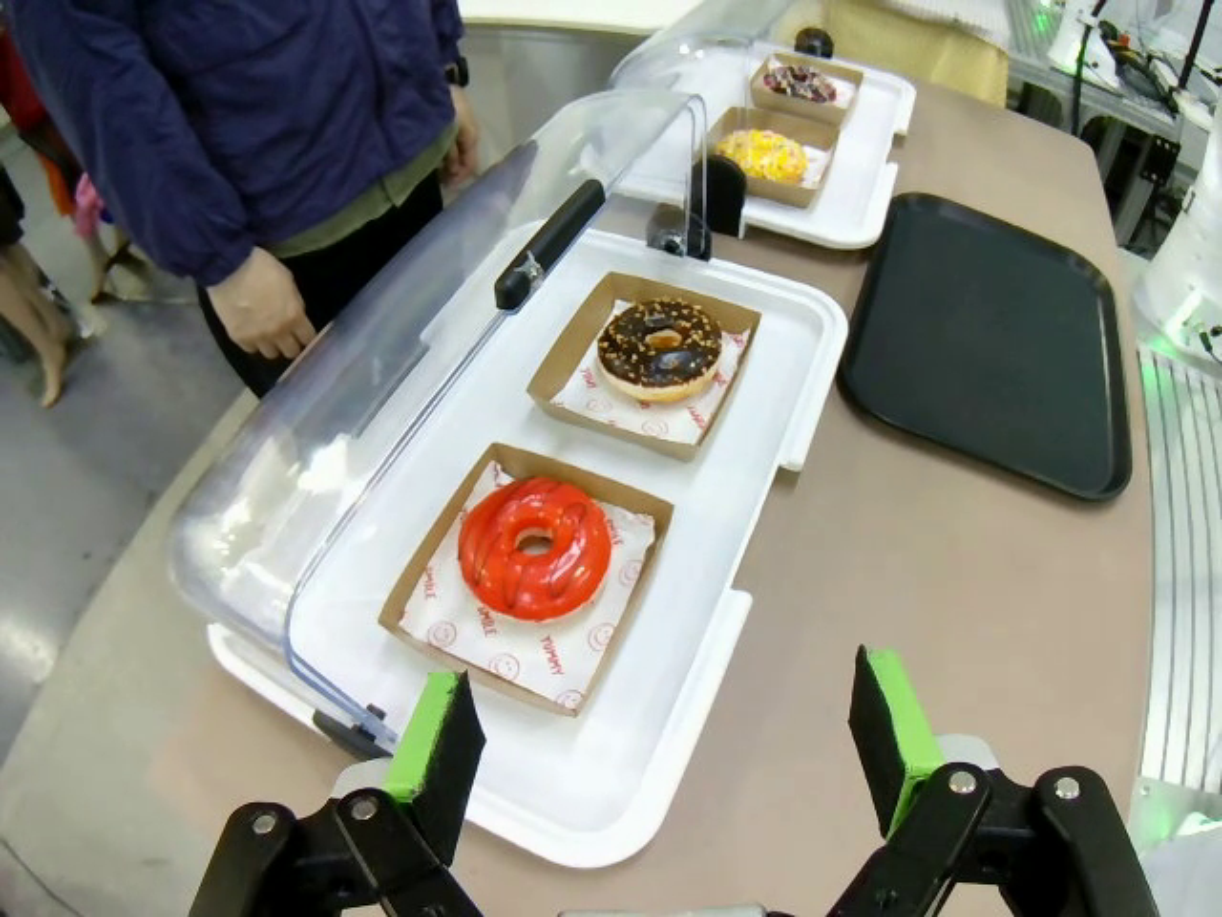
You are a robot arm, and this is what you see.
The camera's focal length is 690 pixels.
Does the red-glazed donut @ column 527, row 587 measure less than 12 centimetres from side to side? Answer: yes
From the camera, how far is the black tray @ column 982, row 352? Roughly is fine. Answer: 54 centimetres
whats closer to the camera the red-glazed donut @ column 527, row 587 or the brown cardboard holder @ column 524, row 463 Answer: the red-glazed donut
